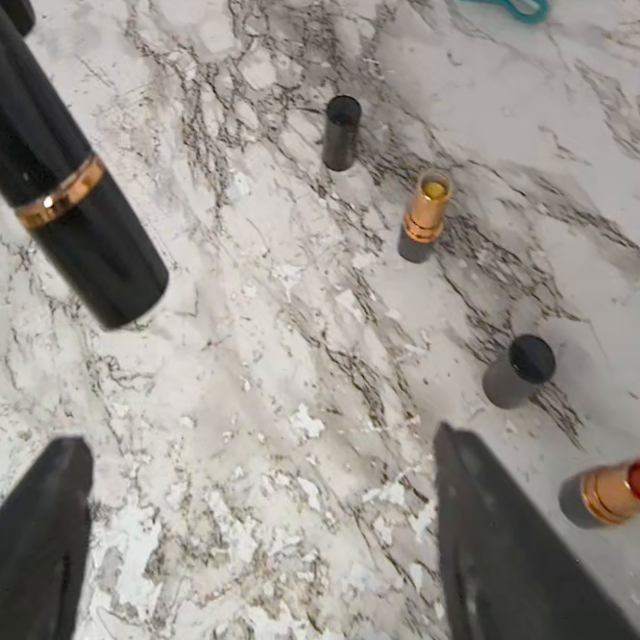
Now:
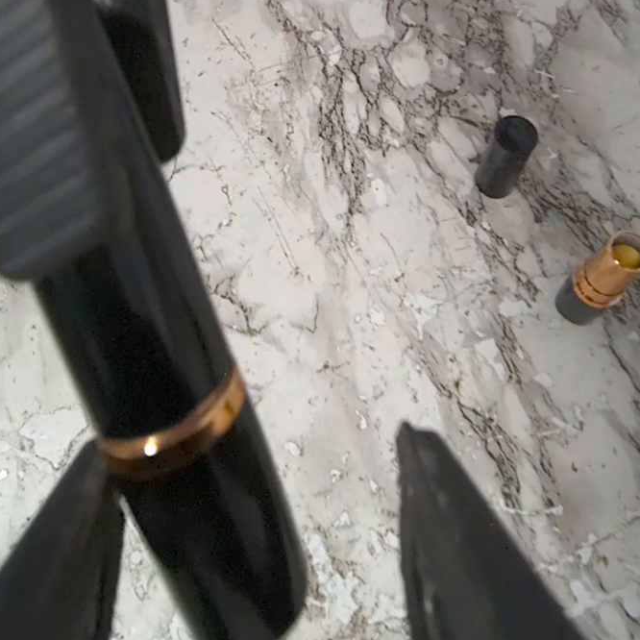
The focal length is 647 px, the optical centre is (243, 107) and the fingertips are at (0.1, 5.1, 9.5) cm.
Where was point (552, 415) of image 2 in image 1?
[403, 342]
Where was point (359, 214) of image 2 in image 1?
[226, 205]
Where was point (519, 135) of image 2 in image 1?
[349, 112]
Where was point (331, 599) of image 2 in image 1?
[233, 544]
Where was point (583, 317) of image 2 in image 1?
[420, 255]
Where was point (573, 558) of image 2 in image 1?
[431, 457]
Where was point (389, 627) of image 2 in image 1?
[286, 555]
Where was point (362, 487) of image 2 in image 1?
[251, 440]
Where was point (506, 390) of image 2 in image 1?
[365, 330]
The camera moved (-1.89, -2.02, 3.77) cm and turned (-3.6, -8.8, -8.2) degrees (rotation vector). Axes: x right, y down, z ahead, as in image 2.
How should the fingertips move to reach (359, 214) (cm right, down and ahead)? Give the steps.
In image 1: (226, 205)
Lens distortion: small
Without the rotation = (226, 205) rotated by (3.6, 8.8, 8.2) degrees = (314, 168)
Shift in y = 168 - 214 = -46 px
Pixels from centre = 168 - 107 = 61 px
Depth = (focal length × move down - pixels from centre × move ahead) / shift = (647 × (-2.02) - 61 × 3.77) / (-46) = (-1306.94 - 229.97) / (-46) = -1536.91 / (-46) = 33.4 cm
Right of the camera ≈ 6.0 cm
Down from the camera ≈ 5.2 cm
From the fingertips = (right, down, depth) - fingertips = (6.0, 5.2, 33.4) - (0.1, 5.1, 9.5) = (5.9, 0.1, 23.9) cm
Between the fingers? no
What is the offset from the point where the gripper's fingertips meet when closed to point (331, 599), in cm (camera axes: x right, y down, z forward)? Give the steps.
In image 1: (233, 544)
Lens distortion: small
Without the rotation = (233, 544) rotated by (3.6, 8.8, 8.2) degrees = (274, 489)
Shift in y = 489 - 599 = -110 px
Pixels from centre = 489 - 107 = 382 px
Depth = (focal length × move down - pixels from centre × move ahead) / shift = (647 × (-2.02) - 382 × 3.77) / (-110) = (-1306.94 - 1440.14) / (-110) = -2747.08 / (-110) = 25.0 cm
Right of the camera ≈ 3.4 cm
Down from the camera ≈ 17.8 cm
From the fingertips = (right, down, depth) - fingertips = (3.4, 17.8, 25.0) - (0.1, 5.1, 9.5) = (3.3, 12.7, 15.5) cm
Between the fingers? no
